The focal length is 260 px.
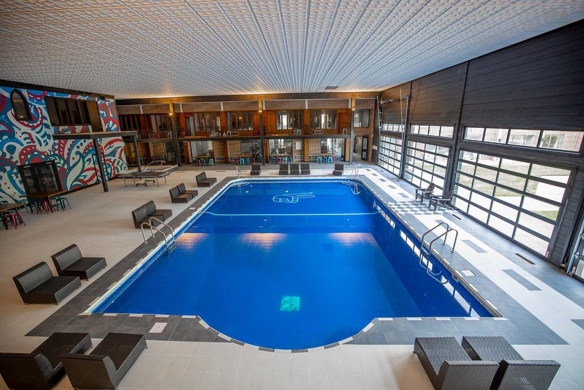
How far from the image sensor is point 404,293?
19.5ft

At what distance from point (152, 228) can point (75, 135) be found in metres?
7.37

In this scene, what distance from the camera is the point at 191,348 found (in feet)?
13.3

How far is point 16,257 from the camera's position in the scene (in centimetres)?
682

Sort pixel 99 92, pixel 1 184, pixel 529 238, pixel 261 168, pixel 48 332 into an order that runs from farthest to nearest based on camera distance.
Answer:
pixel 261 168 > pixel 99 92 > pixel 1 184 > pixel 529 238 > pixel 48 332

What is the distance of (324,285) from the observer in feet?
20.3

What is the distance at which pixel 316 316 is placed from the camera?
5.21m

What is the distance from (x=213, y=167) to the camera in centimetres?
2038

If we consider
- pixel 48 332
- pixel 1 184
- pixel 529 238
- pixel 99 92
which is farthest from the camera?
pixel 99 92

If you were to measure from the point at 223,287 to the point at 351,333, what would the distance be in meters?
3.12

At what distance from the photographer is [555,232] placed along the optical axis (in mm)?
6016

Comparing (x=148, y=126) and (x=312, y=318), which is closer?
(x=312, y=318)

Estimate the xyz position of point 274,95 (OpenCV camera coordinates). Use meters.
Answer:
(-1.34, -7.45, 19.11)

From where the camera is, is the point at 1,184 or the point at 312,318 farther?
the point at 1,184

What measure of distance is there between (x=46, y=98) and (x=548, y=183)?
18.7m

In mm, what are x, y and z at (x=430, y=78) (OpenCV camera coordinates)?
(6242, -5230, 11508)

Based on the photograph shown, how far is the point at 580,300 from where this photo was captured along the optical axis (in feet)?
16.1

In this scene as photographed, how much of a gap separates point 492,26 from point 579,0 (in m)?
1.36

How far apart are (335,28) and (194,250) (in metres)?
7.04

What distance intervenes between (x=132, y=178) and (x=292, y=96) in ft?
40.2

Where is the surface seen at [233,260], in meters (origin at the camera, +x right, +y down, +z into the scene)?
(-1.70, 1.89, 7.43)

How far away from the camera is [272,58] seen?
8.14m
